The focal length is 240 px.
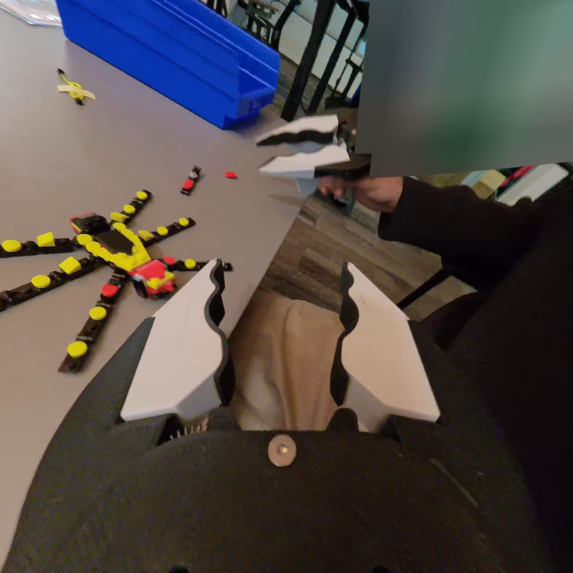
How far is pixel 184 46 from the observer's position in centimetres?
33.1

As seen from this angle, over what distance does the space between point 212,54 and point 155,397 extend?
440 millimetres

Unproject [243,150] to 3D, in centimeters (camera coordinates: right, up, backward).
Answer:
(-7.0, 22.0, -38.7)

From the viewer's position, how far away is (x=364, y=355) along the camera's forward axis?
0.076 meters

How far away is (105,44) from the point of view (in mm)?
359

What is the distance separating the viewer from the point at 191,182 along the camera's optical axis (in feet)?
0.883

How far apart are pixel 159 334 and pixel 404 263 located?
2142 millimetres

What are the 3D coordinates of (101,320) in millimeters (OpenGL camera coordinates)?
(-118, -22, -153)

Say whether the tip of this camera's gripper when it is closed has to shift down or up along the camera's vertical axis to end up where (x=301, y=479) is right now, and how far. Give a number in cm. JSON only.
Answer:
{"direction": "down", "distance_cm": 5.1}

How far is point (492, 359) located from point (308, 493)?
0.219m

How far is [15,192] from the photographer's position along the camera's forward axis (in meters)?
0.184

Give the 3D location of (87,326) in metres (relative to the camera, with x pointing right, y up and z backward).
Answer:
(-0.120, -0.024, -0.145)

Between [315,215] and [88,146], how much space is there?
5.526 feet

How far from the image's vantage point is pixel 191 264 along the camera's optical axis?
202 mm

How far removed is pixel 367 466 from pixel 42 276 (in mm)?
201

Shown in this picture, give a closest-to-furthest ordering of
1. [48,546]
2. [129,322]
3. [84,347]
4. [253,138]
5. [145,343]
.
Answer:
[48,546] < [145,343] < [84,347] < [129,322] < [253,138]

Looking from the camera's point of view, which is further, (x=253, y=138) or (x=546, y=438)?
(x=253, y=138)

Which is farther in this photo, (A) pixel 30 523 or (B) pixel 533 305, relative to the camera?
(B) pixel 533 305

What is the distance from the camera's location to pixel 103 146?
0.257 m

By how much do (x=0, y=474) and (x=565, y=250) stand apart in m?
0.373

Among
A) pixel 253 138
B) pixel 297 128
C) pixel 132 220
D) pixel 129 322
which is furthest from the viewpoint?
pixel 253 138

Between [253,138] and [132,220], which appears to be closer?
[132,220]

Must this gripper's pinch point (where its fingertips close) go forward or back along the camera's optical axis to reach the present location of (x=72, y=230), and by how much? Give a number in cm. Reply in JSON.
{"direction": "forward", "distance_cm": 3.2}

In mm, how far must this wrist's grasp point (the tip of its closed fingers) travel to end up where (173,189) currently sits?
187

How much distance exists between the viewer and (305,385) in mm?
191

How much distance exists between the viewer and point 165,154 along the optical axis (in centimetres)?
29.4

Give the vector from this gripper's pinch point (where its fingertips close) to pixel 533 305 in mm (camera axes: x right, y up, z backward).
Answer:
(193, -30, -36)
